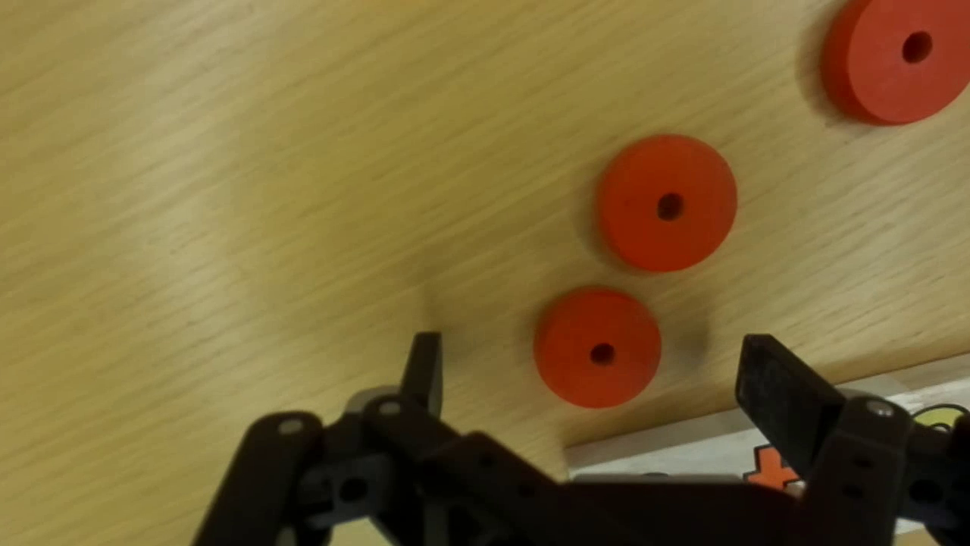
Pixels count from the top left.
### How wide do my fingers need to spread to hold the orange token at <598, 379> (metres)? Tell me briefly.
The orange token at <598, 379> is roughly 0.036 meters across.

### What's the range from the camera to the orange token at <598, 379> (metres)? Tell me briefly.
The orange token at <598, 379> sits 0.162 meters from the camera.

